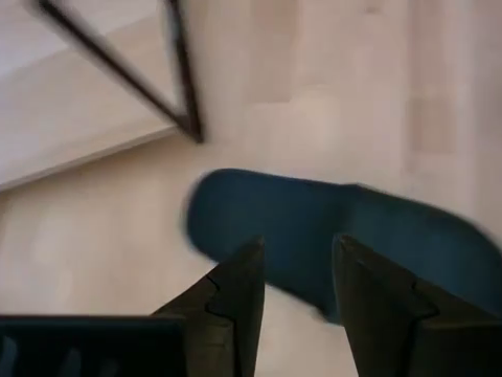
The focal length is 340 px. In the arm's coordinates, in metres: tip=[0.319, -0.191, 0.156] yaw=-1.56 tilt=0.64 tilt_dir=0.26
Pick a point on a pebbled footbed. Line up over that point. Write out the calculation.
Pebbled footbed: pixel (248, 204)
Spot straight below the gripper: (309, 269)
Gap right in the picture ≈ -0.044 m
Gap up in the picture ≈ 0.049 m
Picture right, in the arm's axes = (cos(yaw), sin(yaw)) = (cos(-1.56), sin(-1.56)) = (0.011, -1.000)
Picture up, in the arm's axes = (-sin(yaw), cos(yaw)) = (1.000, 0.011)
Move = gap right × picture right + gap up × picture up = -0.044 × (0.011, -1.000) + 0.049 × (1.000, 0.011) = (0.049, 0.045) m
Goal = tip + move = (0.319, -0.191) + (0.049, 0.045) = (0.368, -0.146) m
Length of the move = √(0.049² + 0.045²) = 0.067 m
Lined up before moving (within 0.02 m)? 0.067 ≥ 0.02, so no
